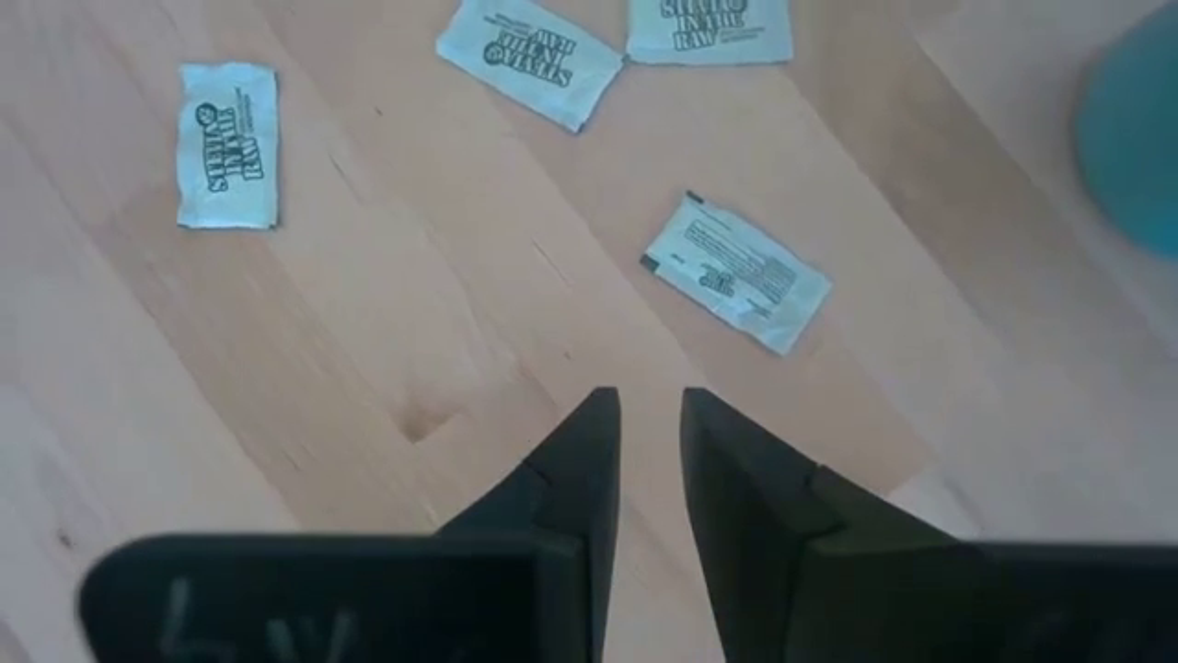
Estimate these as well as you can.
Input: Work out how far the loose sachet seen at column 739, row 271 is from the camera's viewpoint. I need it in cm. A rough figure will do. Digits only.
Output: 21
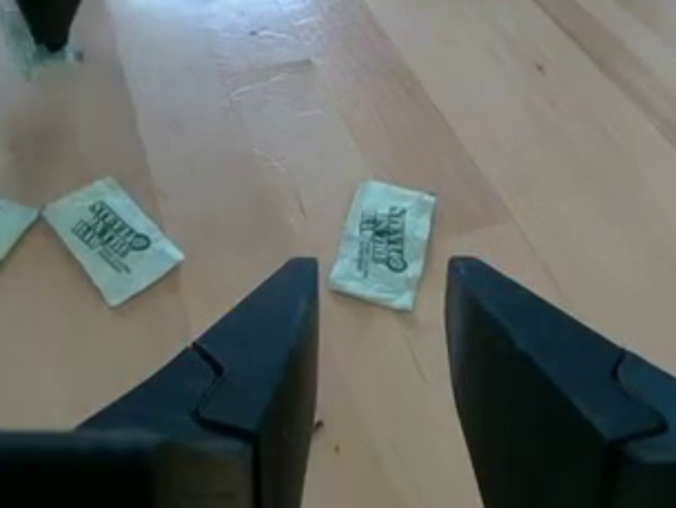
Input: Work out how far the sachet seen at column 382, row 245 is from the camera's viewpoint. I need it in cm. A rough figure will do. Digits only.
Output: 29
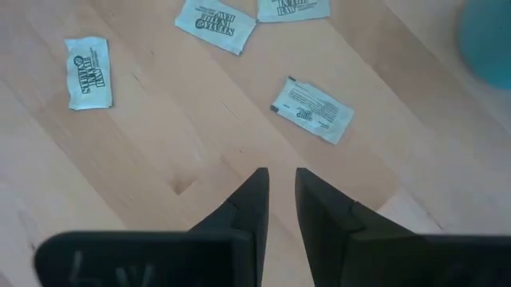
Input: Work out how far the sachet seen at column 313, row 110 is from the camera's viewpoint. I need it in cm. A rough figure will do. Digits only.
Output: 21
